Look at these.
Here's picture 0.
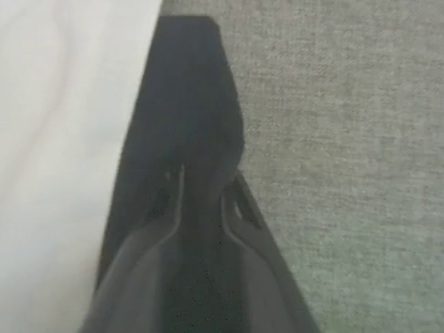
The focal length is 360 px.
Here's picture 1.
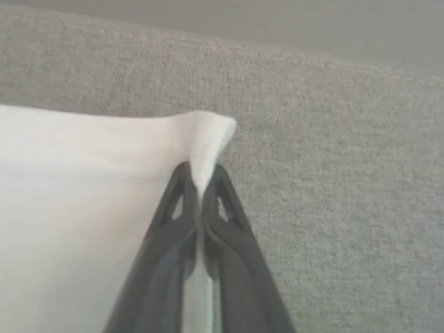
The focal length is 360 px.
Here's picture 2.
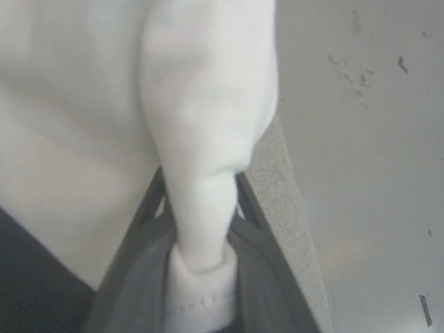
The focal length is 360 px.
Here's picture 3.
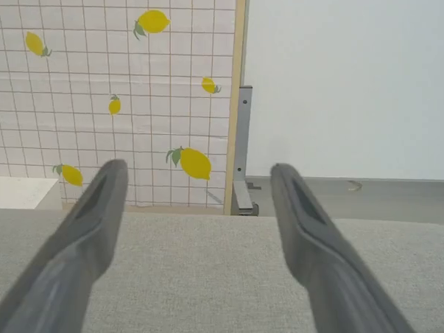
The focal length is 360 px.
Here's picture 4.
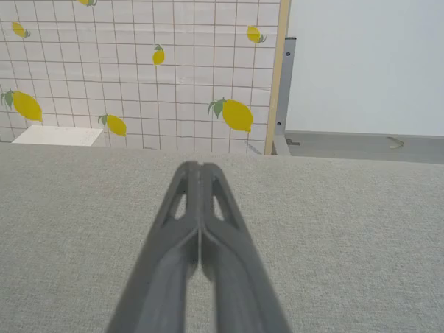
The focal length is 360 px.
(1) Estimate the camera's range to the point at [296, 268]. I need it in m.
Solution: 0.302 m
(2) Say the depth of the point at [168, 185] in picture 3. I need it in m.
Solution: 0.985 m
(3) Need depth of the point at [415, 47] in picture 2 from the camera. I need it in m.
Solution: 1.265 m
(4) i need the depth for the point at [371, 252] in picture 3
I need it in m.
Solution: 0.422 m
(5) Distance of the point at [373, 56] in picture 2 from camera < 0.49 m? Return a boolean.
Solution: false
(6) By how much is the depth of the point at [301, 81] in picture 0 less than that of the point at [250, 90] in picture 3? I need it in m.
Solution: 0.932 m
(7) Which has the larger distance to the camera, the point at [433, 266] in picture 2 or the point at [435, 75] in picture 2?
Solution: the point at [435, 75] in picture 2
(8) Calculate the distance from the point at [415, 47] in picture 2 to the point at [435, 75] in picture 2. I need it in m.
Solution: 0.125 m
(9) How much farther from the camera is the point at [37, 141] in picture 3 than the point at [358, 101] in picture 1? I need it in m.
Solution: 0.766 m
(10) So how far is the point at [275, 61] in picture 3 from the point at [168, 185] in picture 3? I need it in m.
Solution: 0.453 m
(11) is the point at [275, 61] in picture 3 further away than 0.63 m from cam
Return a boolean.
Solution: true
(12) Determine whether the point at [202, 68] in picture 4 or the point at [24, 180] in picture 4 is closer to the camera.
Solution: the point at [24, 180] in picture 4
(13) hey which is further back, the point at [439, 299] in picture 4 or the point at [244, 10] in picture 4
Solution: the point at [244, 10] in picture 4
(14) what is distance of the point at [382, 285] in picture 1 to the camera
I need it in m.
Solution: 0.133 m
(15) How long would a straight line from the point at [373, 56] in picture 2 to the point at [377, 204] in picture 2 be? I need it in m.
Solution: 0.455 m
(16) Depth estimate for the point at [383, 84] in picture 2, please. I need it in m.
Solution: 1.116 m
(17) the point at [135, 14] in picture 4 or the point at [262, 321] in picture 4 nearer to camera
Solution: the point at [262, 321] in picture 4
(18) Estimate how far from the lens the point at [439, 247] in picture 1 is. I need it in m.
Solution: 0.141 m
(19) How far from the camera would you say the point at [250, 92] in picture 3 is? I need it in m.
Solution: 1.040 m
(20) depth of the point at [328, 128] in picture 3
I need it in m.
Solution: 1.110 m
